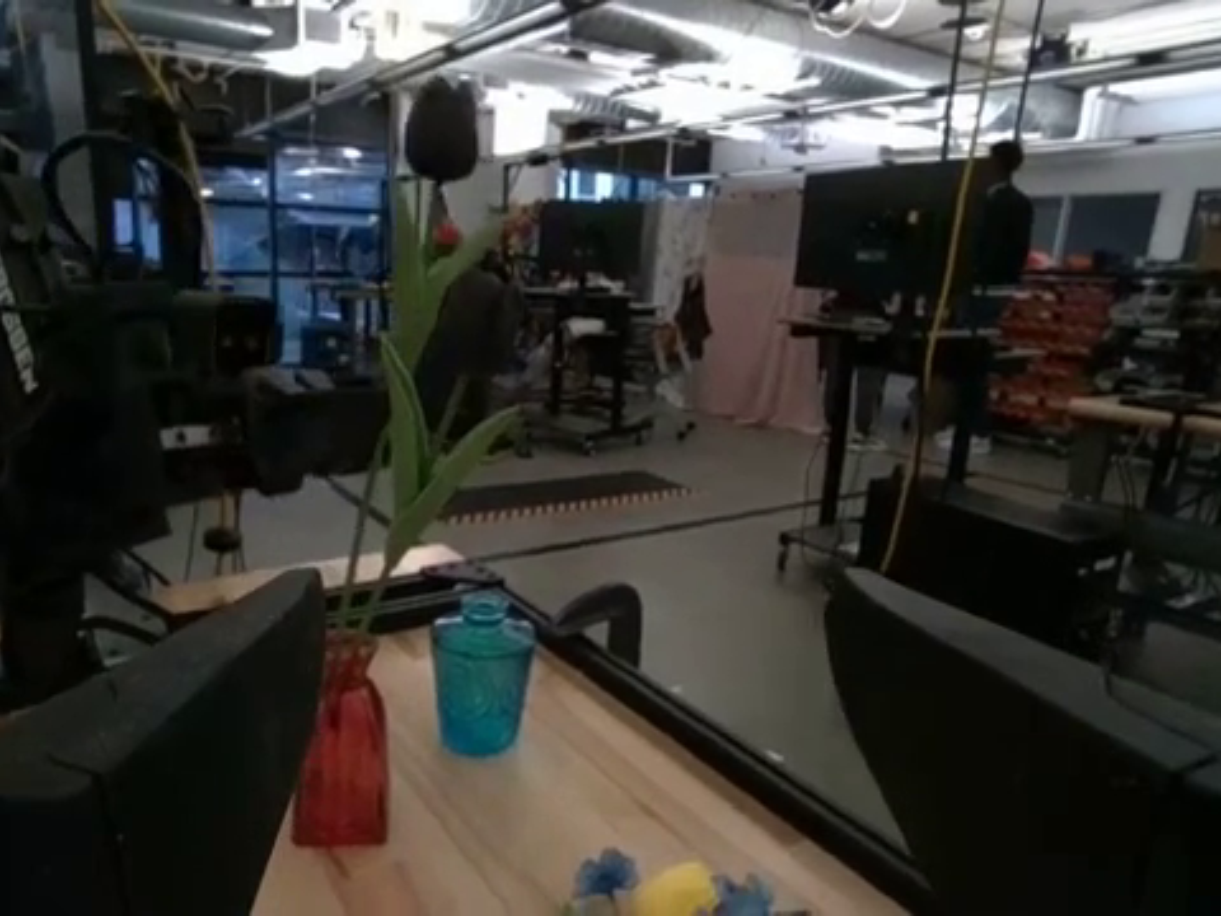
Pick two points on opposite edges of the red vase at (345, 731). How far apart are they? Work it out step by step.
Physical span ≈ 11.5 cm
Endpoints: (338, 845), (351, 635)
Span in the image = √((351 - 338)² + (845 - 635)²) = 210 px
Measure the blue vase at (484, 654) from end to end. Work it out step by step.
Physical span ≈ 10.3 cm
Endpoints: (484, 594), (484, 754)
Span in the image = 754 - 594 = 160 px
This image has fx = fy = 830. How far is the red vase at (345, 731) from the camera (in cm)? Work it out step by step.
Distance from the camera = focal length · physical span / span in the image = 830 · 11.5 / 210 = 45.5 cm
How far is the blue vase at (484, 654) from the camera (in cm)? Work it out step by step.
Distance from the camera = focal length · physical span / span in the image = 830 · 10.3 / 160 = 53.4 cm
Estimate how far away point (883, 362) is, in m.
2.84
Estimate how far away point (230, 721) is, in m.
0.08
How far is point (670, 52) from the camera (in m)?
4.98
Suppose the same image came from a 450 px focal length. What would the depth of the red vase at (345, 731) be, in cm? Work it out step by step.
Distance from the camera = focal length · physical span / span in the image = 450 · 11.5 / 210 = 24.6 cm
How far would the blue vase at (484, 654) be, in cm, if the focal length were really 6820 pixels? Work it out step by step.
Distance from the camera = focal length · physical span / span in the image = 6820 · 10.3 / 160 = 439.0 cm
